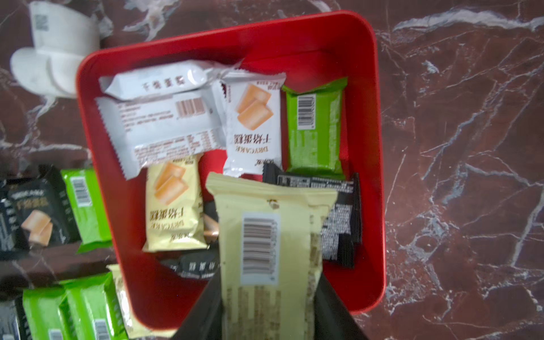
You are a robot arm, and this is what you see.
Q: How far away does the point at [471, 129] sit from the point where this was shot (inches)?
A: 6.7 inches
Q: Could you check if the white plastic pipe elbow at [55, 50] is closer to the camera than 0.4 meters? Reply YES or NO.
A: YES
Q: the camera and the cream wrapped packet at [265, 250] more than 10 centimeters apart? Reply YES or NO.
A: NO
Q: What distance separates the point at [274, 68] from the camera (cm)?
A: 16.8 centimeters
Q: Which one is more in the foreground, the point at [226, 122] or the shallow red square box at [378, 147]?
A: the shallow red square box at [378, 147]
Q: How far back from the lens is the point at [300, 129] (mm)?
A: 161 millimeters
